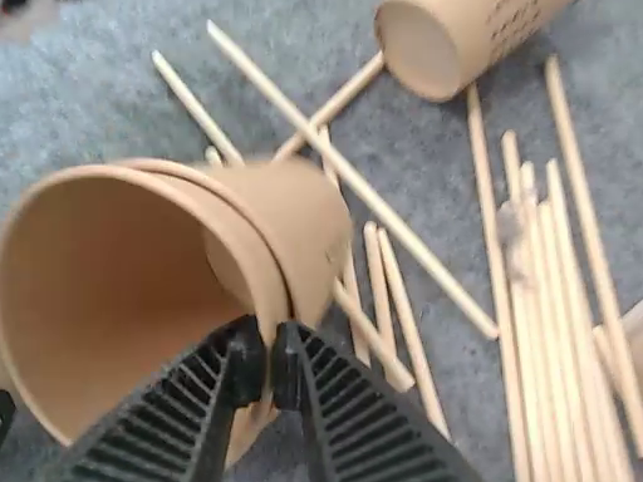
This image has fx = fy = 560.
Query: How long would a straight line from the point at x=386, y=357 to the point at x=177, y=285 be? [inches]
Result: About 3.3 inches
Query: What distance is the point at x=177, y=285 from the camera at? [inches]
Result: About 7.9 inches
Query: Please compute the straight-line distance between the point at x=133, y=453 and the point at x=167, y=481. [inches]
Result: About 0.4 inches
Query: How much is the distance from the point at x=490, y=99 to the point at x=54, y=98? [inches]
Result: About 8.2 inches
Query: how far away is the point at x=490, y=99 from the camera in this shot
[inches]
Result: About 11.2 inches
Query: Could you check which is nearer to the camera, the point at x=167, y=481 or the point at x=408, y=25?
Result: The point at x=167, y=481
